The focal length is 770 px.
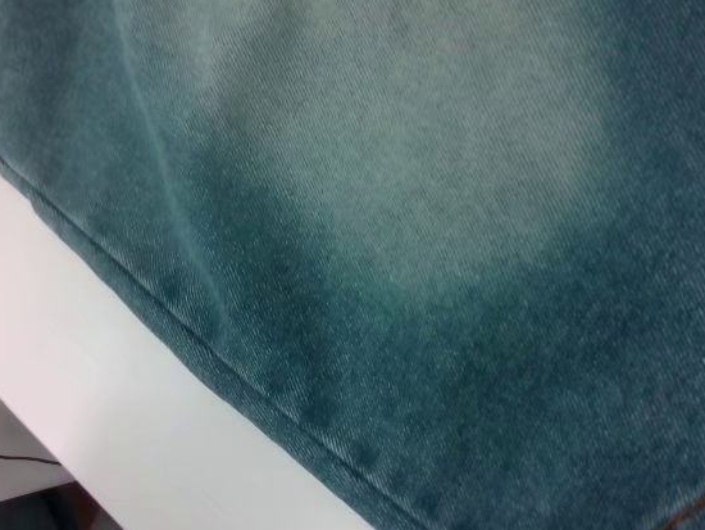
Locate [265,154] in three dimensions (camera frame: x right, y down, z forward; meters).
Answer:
(-0.026, -0.033, 0.236)

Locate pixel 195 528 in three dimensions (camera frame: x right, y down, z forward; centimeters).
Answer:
(-5.1, 8.5, 25.2)

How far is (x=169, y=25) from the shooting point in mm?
251

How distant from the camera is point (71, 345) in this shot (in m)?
0.281

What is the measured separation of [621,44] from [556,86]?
0.017 m

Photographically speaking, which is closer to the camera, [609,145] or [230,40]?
[609,145]

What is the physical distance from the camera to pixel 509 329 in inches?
7.89

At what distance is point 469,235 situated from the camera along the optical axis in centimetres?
20.5

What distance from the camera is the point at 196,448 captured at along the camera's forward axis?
253 mm

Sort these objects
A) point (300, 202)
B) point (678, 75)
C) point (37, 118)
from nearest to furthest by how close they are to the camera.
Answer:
point (678, 75)
point (300, 202)
point (37, 118)

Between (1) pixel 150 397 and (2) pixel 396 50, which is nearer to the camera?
(2) pixel 396 50

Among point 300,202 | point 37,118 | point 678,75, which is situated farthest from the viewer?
point 37,118

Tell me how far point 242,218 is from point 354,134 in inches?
1.75

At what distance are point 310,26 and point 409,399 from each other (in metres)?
0.111

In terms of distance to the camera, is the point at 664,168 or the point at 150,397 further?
the point at 150,397

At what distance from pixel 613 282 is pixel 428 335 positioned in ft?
0.166

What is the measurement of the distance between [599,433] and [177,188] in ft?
0.486

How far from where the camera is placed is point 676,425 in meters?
0.180

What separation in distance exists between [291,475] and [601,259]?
4.42 inches

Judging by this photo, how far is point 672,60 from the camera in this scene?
182 millimetres

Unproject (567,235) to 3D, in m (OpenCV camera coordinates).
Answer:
(0.053, -0.007, 0.193)

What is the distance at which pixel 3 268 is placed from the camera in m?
0.299

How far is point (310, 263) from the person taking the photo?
229 mm
